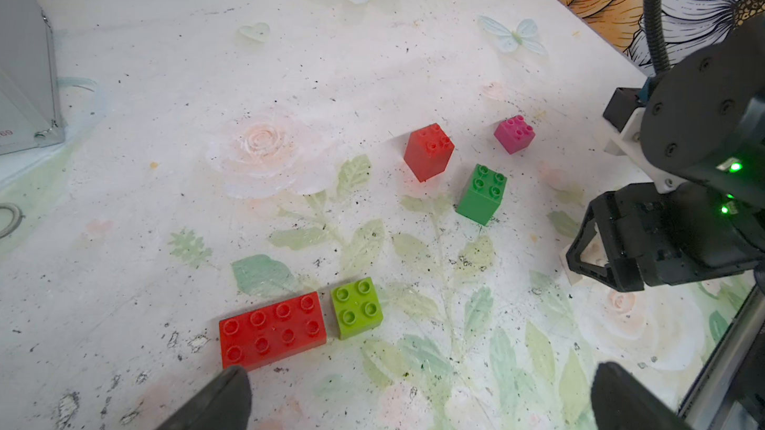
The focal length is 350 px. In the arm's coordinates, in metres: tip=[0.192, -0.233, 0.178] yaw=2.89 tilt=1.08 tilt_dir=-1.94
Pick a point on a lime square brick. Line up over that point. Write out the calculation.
Lime square brick: at (354, 298)
Where the gripper would land: (371, 421)
Gap right in the image: about -0.019 m
Gap up in the image: about 0.070 m
Image right, in the arm's axes = (cos(yaw), sin(yaw)) = (cos(2.89), sin(2.89)) = (-0.969, 0.249)
Image up, in the arm's axes = (-sin(yaw), cos(yaw)) = (-0.249, -0.969)
Move = gap right * image right + gap up * image up = -0.019 * (-0.969, 0.249) + 0.070 * (-0.249, -0.969) = (0.001, -0.073) m
Goal = tip + move = (0.192, -0.233) + (0.001, -0.073) = (0.193, -0.306) m
Length of the move = sqrt(0.001^2 + (-0.073)^2) = 0.073 m
Lined up to begin with (within 0.02 m)? 0.073 >= 0.02, so no
